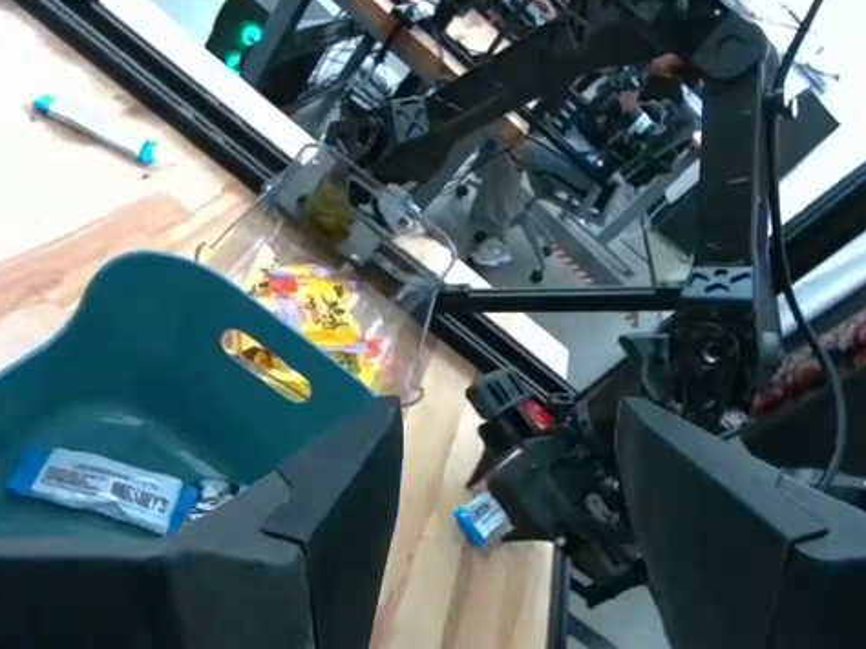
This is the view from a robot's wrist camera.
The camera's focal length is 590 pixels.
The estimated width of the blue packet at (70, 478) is 28 mm.
